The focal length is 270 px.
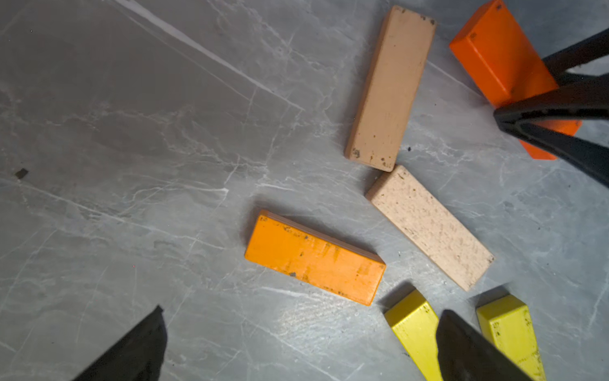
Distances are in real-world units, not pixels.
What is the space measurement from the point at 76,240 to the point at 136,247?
37mm

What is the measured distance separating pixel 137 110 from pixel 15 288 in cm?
13.1

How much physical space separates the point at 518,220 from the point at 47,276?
0.314m

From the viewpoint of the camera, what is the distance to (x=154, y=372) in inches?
3.51

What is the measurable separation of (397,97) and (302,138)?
62mm

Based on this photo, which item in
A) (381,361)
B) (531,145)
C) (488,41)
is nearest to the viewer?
(488,41)

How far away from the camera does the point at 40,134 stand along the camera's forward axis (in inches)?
6.47

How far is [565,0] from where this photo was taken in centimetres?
17.4

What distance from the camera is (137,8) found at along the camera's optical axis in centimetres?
15.7

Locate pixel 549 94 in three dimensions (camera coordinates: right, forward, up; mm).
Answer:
(124, 136, 46)

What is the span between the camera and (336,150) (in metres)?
0.178

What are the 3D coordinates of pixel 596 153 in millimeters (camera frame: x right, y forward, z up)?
(144, 135, 17)

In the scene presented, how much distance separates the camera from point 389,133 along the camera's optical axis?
0.538ft

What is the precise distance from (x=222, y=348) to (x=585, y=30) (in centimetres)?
31.6

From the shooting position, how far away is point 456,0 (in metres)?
0.169

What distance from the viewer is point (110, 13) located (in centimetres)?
15.7

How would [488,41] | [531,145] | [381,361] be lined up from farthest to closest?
[381,361] → [531,145] → [488,41]

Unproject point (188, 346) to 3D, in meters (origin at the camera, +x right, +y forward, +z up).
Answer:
(-0.078, 0.191, -0.097)

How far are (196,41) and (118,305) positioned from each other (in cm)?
16.6

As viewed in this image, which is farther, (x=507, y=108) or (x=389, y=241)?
(x=389, y=241)

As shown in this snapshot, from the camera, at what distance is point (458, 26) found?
0.172m

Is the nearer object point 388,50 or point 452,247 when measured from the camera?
point 388,50

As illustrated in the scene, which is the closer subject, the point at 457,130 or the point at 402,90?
the point at 402,90
